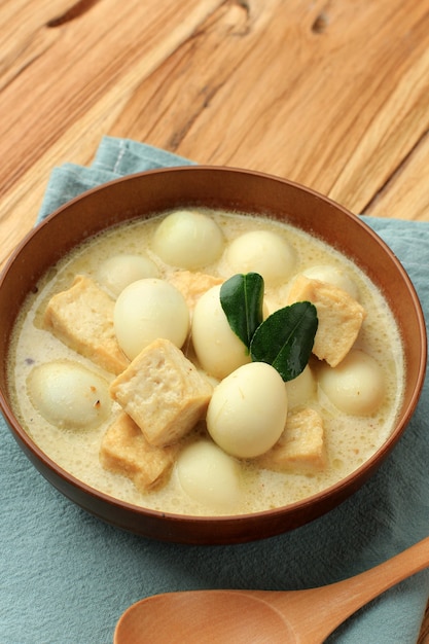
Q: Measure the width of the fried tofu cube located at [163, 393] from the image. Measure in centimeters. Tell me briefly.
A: roughly 3.2 cm
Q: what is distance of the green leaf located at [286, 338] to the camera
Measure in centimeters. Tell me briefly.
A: 48.9 cm from the camera.
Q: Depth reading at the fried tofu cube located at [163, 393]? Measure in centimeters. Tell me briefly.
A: Somewhere near 46.9 cm.
